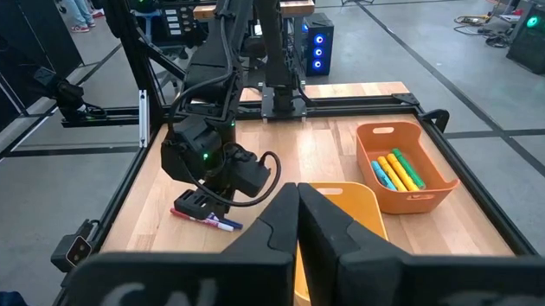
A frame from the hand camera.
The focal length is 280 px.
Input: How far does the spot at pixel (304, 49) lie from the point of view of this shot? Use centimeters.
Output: 263.2 cm
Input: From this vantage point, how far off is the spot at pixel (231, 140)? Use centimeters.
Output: 42.4 cm
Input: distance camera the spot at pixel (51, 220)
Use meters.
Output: 1.506 m
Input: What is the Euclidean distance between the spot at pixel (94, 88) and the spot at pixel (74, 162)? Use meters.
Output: 1.030 m
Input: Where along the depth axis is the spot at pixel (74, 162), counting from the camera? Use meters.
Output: 1.872 m
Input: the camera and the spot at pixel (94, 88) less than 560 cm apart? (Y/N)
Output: Y
